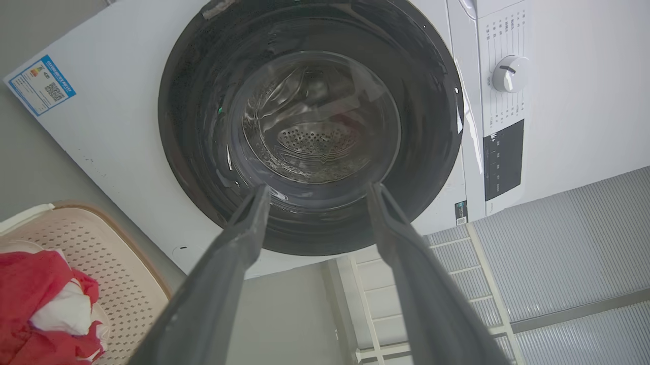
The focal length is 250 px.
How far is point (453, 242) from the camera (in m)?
1.807
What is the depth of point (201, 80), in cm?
36.5
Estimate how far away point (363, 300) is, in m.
1.892
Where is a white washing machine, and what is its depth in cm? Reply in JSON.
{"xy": [398, 70], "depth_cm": 36.4}
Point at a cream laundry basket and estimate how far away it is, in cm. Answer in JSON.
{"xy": [68, 226], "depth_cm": 38.1}
